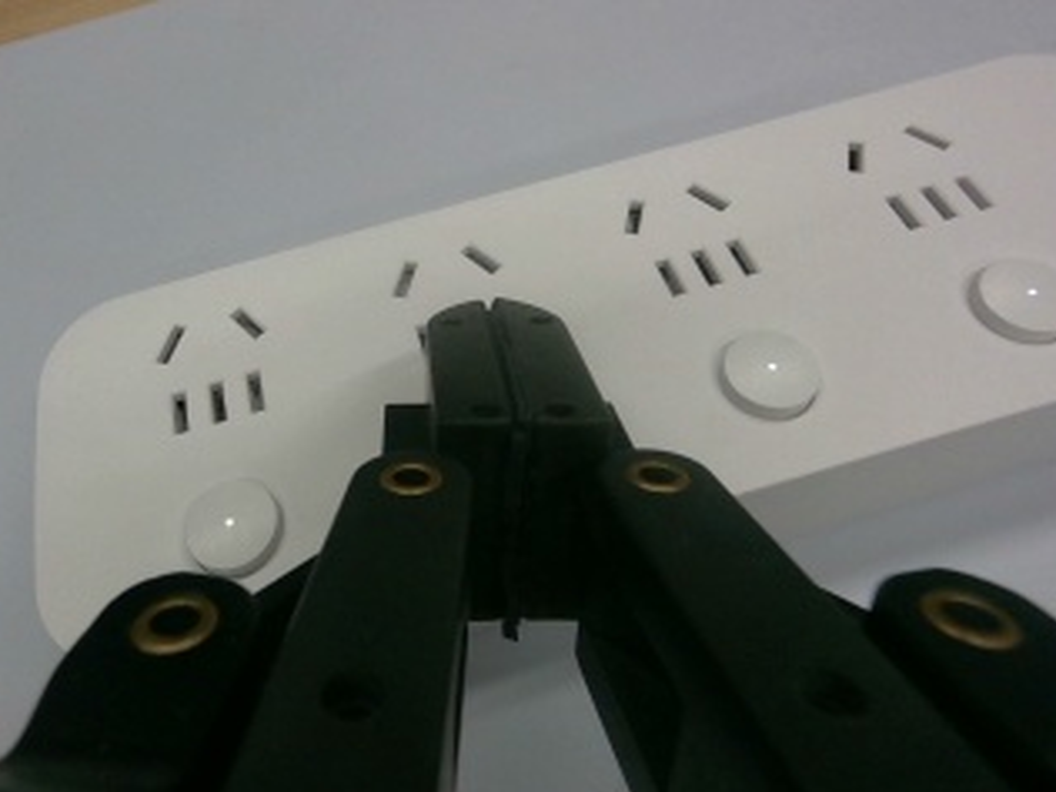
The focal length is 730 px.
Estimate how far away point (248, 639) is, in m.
0.061
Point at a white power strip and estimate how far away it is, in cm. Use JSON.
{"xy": [843, 279], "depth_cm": 11.8}
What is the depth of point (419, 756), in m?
0.047
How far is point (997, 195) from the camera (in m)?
0.125
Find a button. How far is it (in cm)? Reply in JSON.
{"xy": [770, 375], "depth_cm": 10.9}
